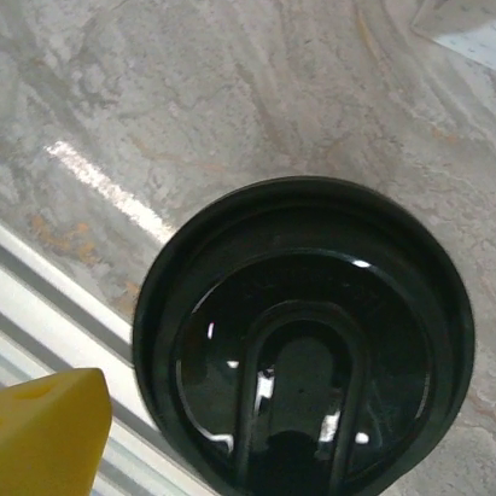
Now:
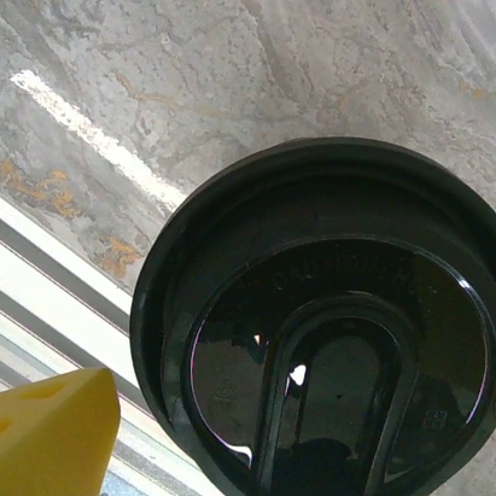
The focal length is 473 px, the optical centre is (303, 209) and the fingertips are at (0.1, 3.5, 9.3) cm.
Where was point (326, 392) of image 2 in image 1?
[289, 387]
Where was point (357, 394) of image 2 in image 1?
[316, 389]
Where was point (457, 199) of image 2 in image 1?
[400, 223]
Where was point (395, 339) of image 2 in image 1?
[345, 340]
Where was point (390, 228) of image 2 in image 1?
[336, 246]
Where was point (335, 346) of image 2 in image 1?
[295, 346]
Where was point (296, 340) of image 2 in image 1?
[263, 340]
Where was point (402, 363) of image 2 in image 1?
[353, 363]
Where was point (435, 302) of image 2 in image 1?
[375, 306]
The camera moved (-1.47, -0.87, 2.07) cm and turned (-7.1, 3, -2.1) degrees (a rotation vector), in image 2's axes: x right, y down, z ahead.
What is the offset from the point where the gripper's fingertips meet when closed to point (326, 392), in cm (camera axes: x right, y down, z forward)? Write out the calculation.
Same point in image 1: (289, 387)
Lens distortion: small
With the camera's turn undone = (289, 387) rotated by (7.1, -3, 2.1) degrees = (260, 322)
Shift in y = 322 - 392 = -70 px
Pixels from centre = 322 - 209 = 113 px
Depth = (focal length * move down - pixels from centre * move ahead) / shift = (473 * (-0.87) - 113 * 2.07) / (-70) = (-411.51 - 233.91) / (-70) = -645.42 / (-70) = 9.2 cm
Right of the camera = (x - centre x) * depth / focal length = (326 - 303) * 9.2 / 473 = 0.4 cm
Down from the camera = (y - centre y) * depth / focal length = (392 - 209) * 9.2 / 473 = 3.6 cm
Offset = (right, down, depth) - fingertips = (0.4, 3.6, 9.2) - (0.1, 3.5, 9.3) = (0.3, 0.1, -0.1) cm
Between the fingers? yes
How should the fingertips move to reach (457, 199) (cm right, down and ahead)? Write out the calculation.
Same point in image 1: (400, 223)
Lens distortion: small
With the camera's turn undone = (400, 223) rotated by (7.1, -3, 2.1) degrees = (375, 167)
Shift in x = 375 - 457 = -82 px
Pixels from centre = 375 - 303 = 72 px
Depth = (focal length * move right - pixels from centre * move ahead) / shift = (473 * (-1.47) - 72 * 2.07) / (-82) = (-695.31 - 149.04) / (-82) = -844.35 / (-82) = 10.3 cm
Right of the camera = (x - centre x) * depth / focal length = (457 - 303) * 10.3 / 473 = 3.4 cm
Down from the camera = (y - centre y) * depth / focal length = (199 - 209) * 10.3 / 473 = -0.2 cm
Offset = (right, down, depth) - fingertips = (3.4, -0.2, 10.3) - (0.1, 3.5, 9.3) = (3.3, -3.7, 1.0) cm
Between the fingers? no
